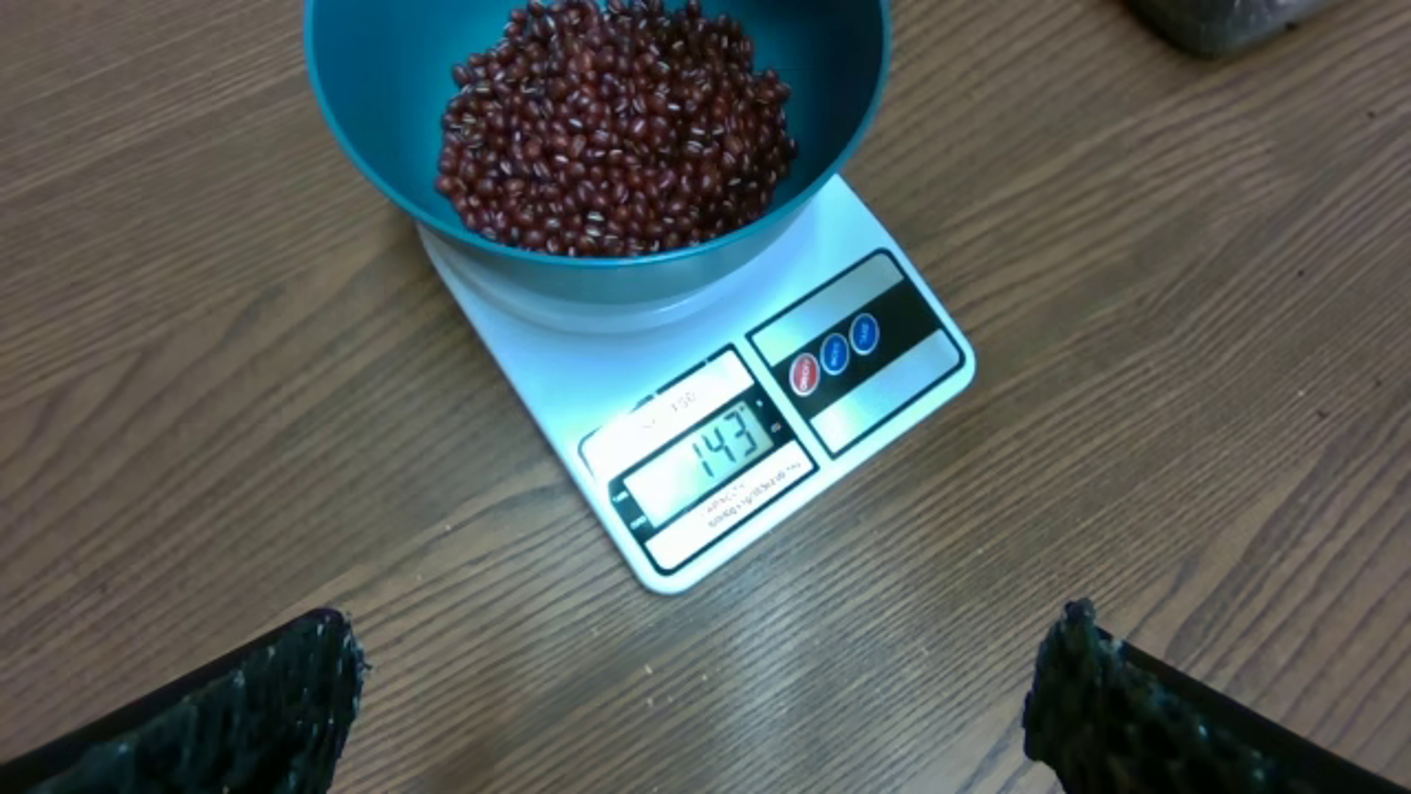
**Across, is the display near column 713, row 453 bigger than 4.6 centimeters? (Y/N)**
N

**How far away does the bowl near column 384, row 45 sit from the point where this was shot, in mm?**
226 millimeters

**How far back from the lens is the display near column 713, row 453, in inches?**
10.0 inches

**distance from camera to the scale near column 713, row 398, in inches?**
10.1 inches

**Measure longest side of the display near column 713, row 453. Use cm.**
5.1 centimeters

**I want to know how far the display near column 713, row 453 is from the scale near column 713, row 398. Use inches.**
0.8 inches

